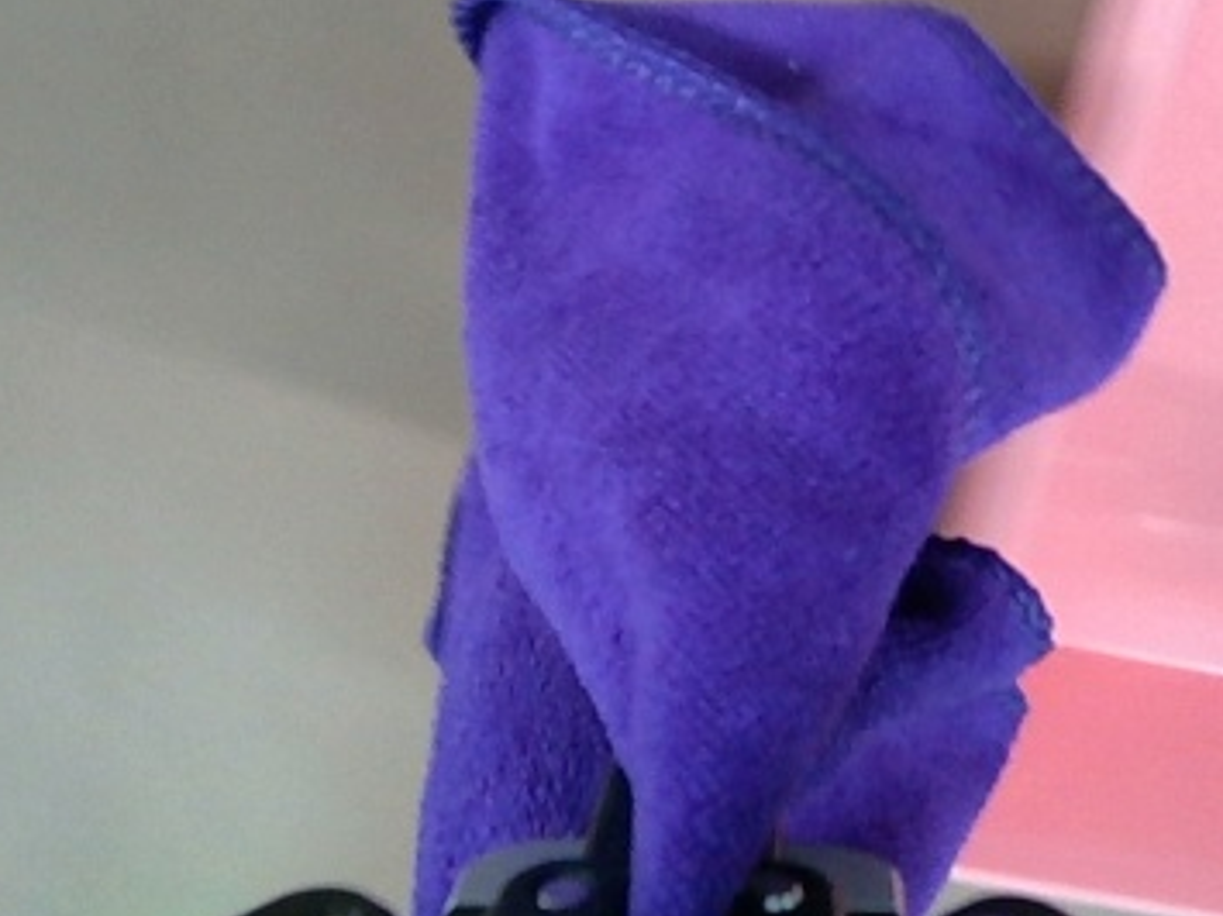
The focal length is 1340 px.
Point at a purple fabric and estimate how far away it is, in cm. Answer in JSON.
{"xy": [721, 408], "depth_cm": 13.3}
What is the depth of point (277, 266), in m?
0.411
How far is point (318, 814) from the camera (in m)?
0.514
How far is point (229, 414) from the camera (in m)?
0.435
